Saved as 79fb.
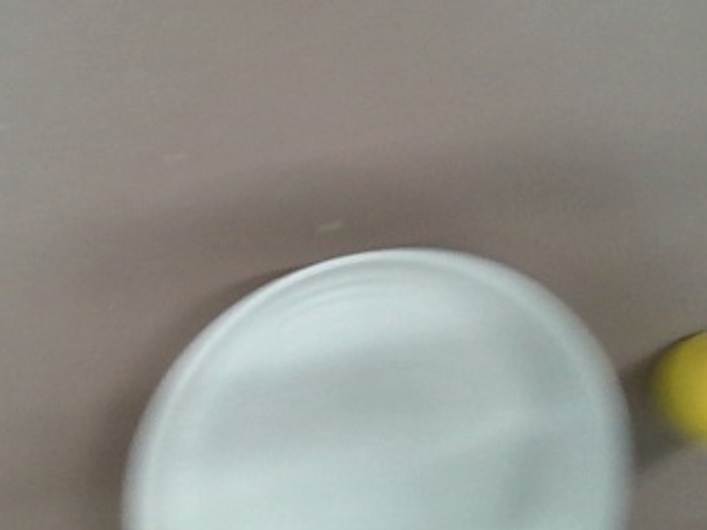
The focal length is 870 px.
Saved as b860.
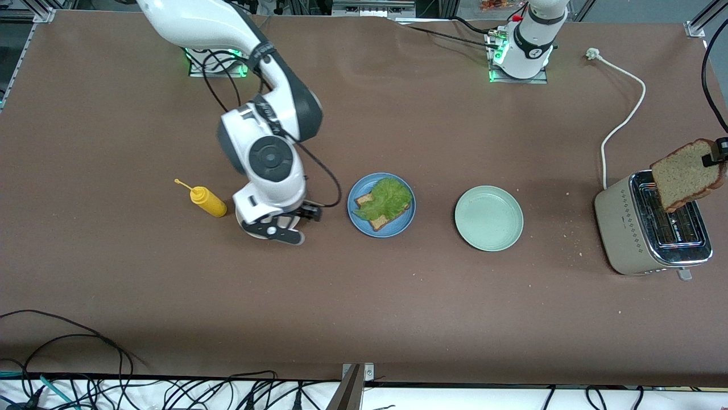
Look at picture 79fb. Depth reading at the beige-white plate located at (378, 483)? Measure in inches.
13.6 inches
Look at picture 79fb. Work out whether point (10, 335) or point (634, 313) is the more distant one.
Point (634, 313)
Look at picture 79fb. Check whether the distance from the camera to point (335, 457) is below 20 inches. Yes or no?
Yes
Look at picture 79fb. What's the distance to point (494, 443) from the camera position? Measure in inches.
14.0 inches
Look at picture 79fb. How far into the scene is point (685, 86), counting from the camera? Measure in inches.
14.0 inches
